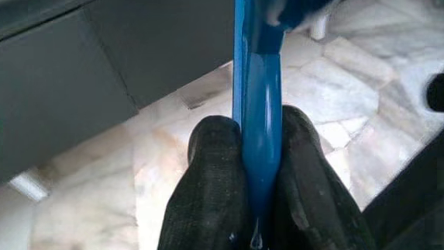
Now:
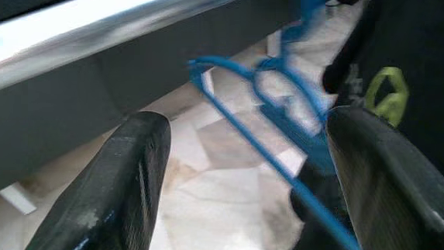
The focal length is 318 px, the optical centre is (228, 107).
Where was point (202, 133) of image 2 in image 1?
hidden
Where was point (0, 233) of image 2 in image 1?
[11, 218]
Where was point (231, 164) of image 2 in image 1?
hidden
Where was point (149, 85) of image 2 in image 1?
[166, 74]
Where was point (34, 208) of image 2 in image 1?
[46, 194]
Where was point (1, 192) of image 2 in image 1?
[8, 180]
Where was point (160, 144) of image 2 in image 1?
on the gripper
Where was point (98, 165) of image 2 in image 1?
on the gripper
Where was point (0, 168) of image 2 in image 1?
[0, 160]
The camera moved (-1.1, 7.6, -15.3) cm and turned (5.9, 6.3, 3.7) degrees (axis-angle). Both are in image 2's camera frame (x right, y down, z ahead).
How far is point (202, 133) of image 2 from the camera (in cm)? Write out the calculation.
In image 1: hidden, so can't triangulate
Depth by eye ≈ 118.0 cm
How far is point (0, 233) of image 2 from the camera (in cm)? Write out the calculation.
In image 1: (11, 218)
Lens distortion: small
With the camera's turn undone = (11, 218) rotated by (-5.9, -6.3, -3.7) degrees = (-47, 286)
Disparity in y = 286 − 233 = 53 px
Pixels from centre = 286 − 107 = 179 px
Depth = (focal length × move down − pixels from centre × move ahead) ÷ disparity = (318 × 7.6 − 179 × (-15.3)) ÷ 53 = (2416.8 − (-2738.7)) ÷ 53 = 5155.5 ÷ 53 = 97.3 cm
